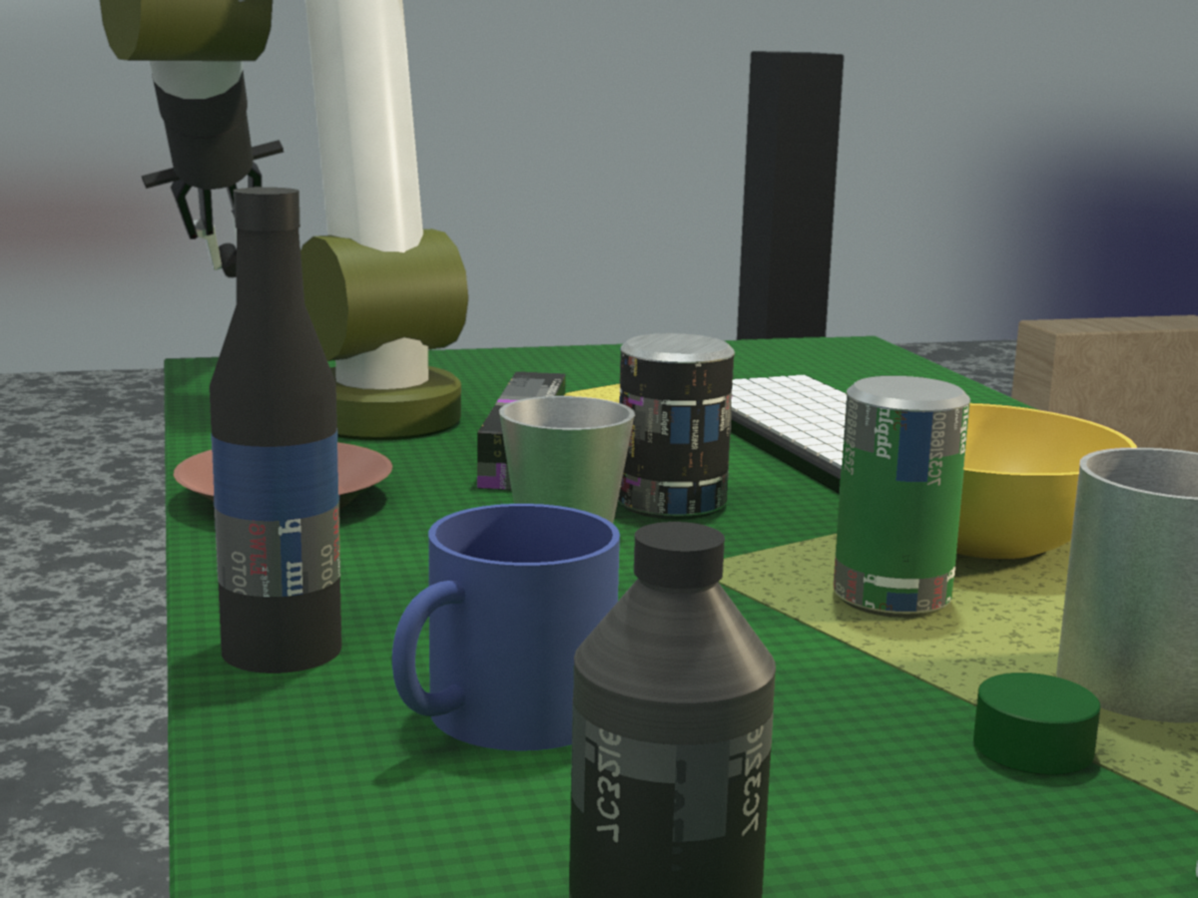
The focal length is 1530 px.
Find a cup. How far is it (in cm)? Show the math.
Pixel: (567, 453)
Edges: (504, 441), (624, 464)
Apparent span = √((624 − 504)² + (464 − 441)²) = 122 px
True span ≈ 7.4 cm
Distance = focal length × true span ÷ apparent span = 1530 × 7.4 ÷ 122 = 92.8 cm
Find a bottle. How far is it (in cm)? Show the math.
Pixel: (671, 732)
Edges: (573, 708), (773, 713)
Apparent span = √((773 − 573)² + (713 − 708)²) = 200 px
True span ≈ 6.7 cm
Distance = focal length × true span ÷ apparent span = 1530 × 6.7 ÷ 200 = 51.3 cm
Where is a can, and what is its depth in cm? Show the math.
Pixel: (899, 495)
Edges: (888, 616), (910, 377)
Apparent span = √((910 − 888)² + (616 − 377)²) = 240 px
True span ≈ 13.1 cm
Distance = focal length × true span ÷ apparent span = 1530 × 13.1 ÷ 240 = 83.5 cm
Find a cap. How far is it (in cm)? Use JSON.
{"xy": [228, 259], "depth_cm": 142.2}
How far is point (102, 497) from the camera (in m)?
3.77
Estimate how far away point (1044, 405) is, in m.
2.97
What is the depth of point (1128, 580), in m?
0.71
